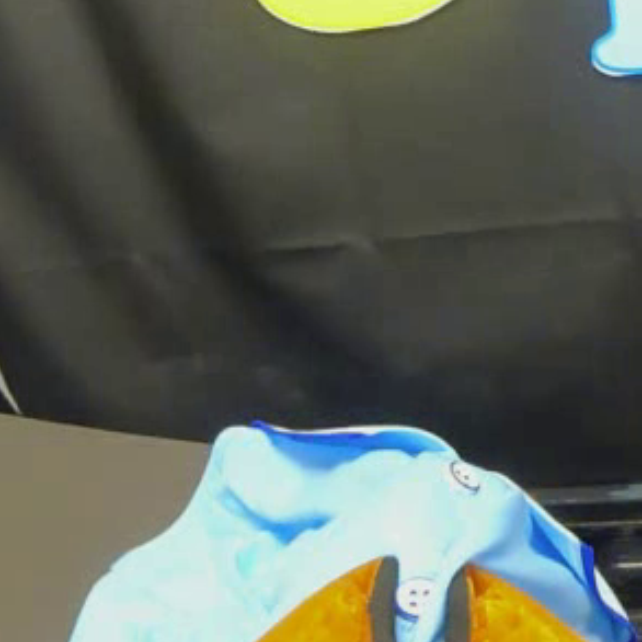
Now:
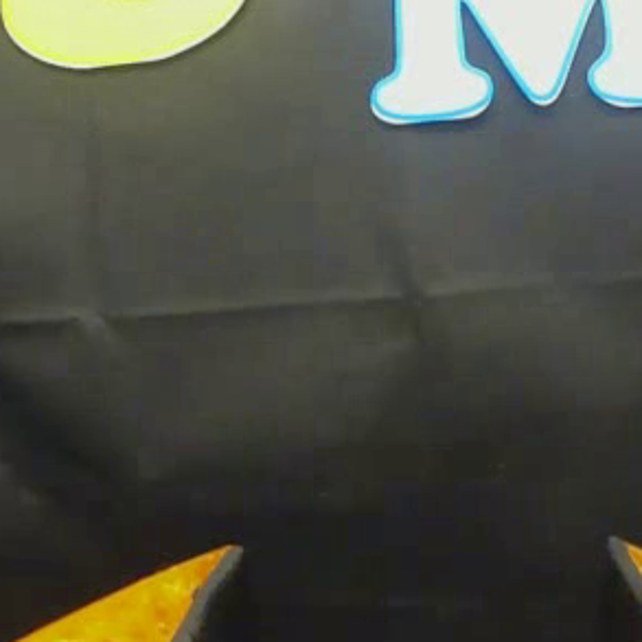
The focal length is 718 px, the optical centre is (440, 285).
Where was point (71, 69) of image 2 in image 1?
[326, 33]
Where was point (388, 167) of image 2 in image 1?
[608, 113]
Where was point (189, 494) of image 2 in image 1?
[439, 386]
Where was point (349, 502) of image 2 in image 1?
[577, 388]
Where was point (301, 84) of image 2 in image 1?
[527, 43]
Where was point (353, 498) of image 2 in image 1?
[581, 385]
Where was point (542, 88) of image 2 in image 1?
out of view
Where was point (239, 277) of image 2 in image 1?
[490, 205]
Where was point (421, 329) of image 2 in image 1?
[641, 247]
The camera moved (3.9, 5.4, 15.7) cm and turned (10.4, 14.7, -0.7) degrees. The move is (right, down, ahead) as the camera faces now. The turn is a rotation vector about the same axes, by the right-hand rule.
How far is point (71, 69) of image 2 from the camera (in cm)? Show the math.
Match in image 1: (326, 33)
Lens distortion: too large to triangulate
Estimated depth: about 65.1 cm
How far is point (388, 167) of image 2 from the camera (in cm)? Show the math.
Match in image 1: (608, 113)
Lens distortion: too large to triangulate
Estimated depth: about 67.5 cm
